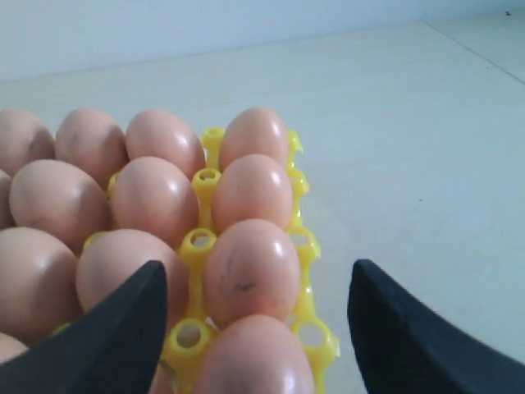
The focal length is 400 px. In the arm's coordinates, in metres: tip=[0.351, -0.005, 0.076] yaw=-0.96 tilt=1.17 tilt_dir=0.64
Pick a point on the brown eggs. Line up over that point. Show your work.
Brown eggs: pixel (250, 272)
Where the gripper would land: (262, 328)
Gap right in the image ≈ -0.006 m
Gap up in the image ≈ 0.028 m
Image right, in the arm's axes = (cos(yaw), sin(yaw)) = (cos(-0.96), sin(-0.96)) = (0.574, -0.819)
Image up, in the arm's axes = (-sin(yaw), cos(yaw)) = (0.819, 0.574)
Move = gap right × image right + gap up × image up = -0.006 × (0.574, -0.819) + 0.028 × (0.819, 0.574) = (0.019, 0.021) m
Target = tip + move = (0.351, -0.005) + (0.019, 0.021) = (0.370, 0.016) m
Length of the move = √(0.019² + 0.021²) = 0.028 m
Lined up before moving (within 0.02 m)? 0.028 ≥ 0.02, so no
